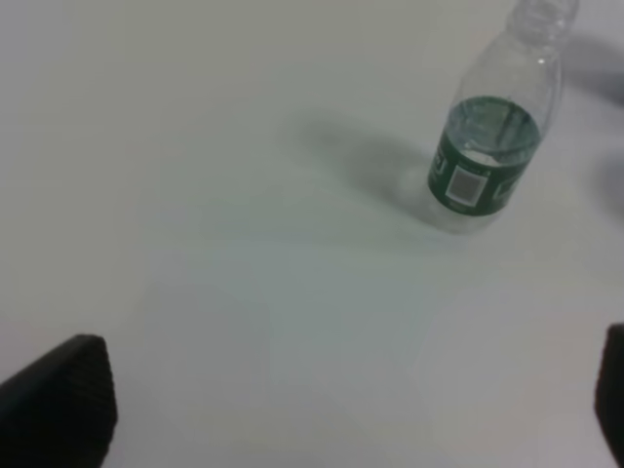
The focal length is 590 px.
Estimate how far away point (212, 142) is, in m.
0.473
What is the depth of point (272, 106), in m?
0.496
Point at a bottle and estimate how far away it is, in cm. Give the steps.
Position in the image: (508, 97)
Opposite edges: (457, 93), (547, 129)
Size in pixels = sqrt((547 - 457)**2 + (129 - 93)**2) = 97 px
Real size ~ 5.8 cm
Distance from the camera = focal length * real size / size in pixels = 590 * 5.8 / 97 = 35.3 cm
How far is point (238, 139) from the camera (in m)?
0.476
